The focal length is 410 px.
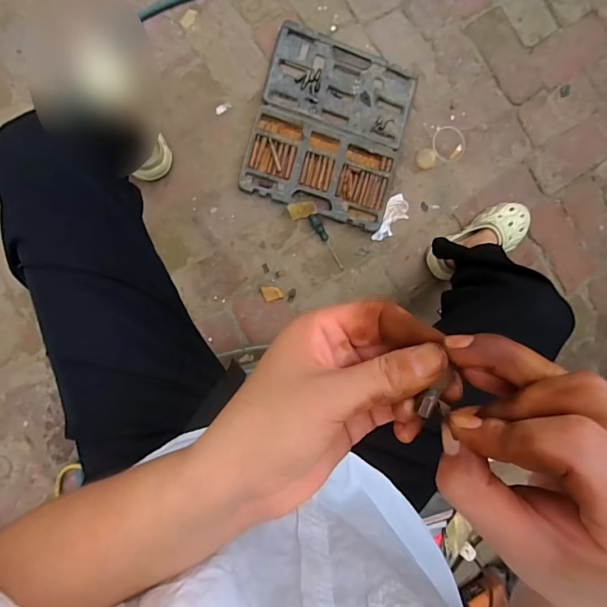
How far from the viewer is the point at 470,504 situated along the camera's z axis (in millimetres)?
166

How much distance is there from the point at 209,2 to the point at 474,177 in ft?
2.403

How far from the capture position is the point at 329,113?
927mm

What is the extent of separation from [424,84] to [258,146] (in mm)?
440

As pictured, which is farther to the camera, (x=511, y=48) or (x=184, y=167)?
(x=511, y=48)

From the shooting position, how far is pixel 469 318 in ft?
1.919

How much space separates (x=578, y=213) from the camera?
1.055m

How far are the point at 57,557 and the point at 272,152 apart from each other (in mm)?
829

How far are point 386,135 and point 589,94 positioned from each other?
0.582 m

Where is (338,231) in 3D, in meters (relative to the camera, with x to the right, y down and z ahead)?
(0.082, -0.166, 0.950)

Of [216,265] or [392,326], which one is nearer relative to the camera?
[392,326]

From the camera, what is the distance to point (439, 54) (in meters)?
0.989

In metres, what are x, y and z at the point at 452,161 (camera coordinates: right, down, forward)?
(0.364, -0.349, 1.001)

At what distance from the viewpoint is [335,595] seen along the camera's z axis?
0.839ft

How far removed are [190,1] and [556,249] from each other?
3.427ft

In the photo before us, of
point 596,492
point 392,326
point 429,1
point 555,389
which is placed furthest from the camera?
point 429,1

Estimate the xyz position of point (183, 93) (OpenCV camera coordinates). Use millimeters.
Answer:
(-260, -454, 886)

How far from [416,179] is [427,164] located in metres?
0.043

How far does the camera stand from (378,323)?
0.669ft

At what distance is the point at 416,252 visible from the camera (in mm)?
987

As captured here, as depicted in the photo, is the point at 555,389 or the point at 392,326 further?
the point at 392,326

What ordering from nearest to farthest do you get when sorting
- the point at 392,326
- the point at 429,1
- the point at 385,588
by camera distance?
the point at 392,326 → the point at 385,588 → the point at 429,1

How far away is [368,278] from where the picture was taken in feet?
3.177
